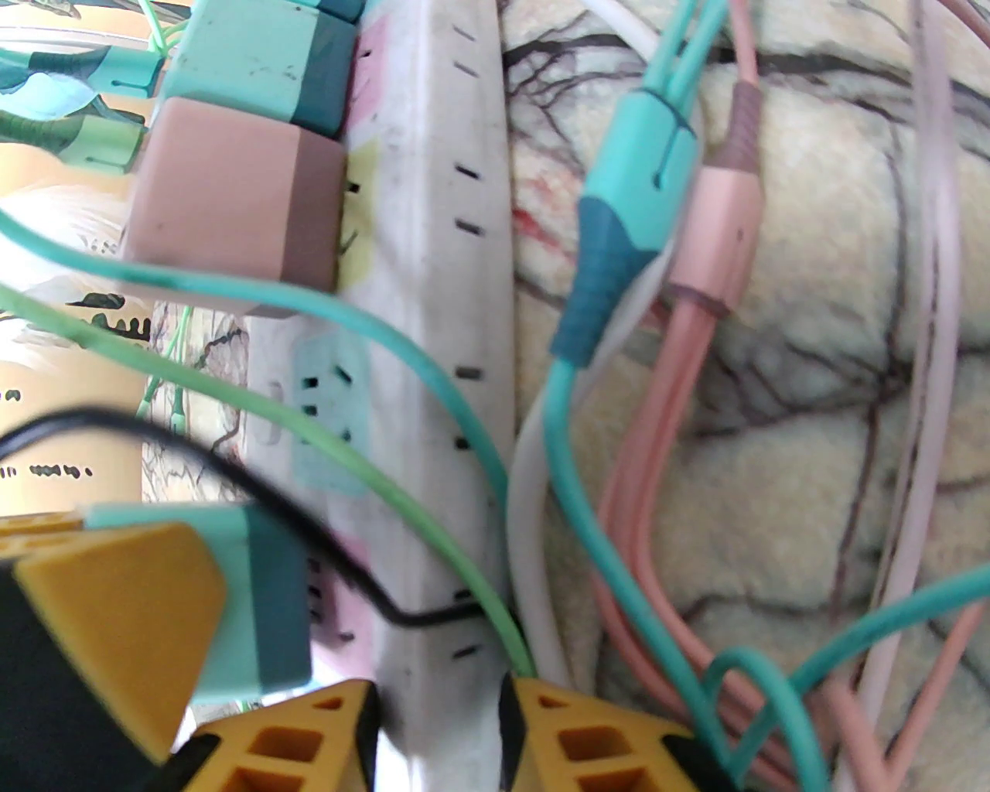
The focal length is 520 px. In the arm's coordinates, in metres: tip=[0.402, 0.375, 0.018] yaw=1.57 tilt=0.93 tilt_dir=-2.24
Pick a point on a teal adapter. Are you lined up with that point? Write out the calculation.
Teal adapter: at (273, 59)
Where the gripper would land if lowered vertically: (457, 659)
Offset right in the image ≈ -0.026 m
Offset up in the image ≈ 0.128 m
Image right, in the arm's axes = (cos(yaw), sin(yaw)) = (cos(1.57), sin(1.57)) = (0.001, 1.000)
Image up, in the arm's axes = (-sin(yaw), cos(yaw)) = (-1.000, 0.001)
Move = offset right × image right + offset up × image up = -0.026 × (0.001, 1.000) + 0.128 × (-1.000, 0.001) = (-0.128, -0.026) m
Goal = tip + move = (0.402, 0.375) + (-0.128, -0.026) = (0.274, 0.349) m
Length of the move = √((-0.128)² + (-0.026)²) = 0.131 m
Lined up (within 0.02 m)? 0.131 ≥ 0.02, so no
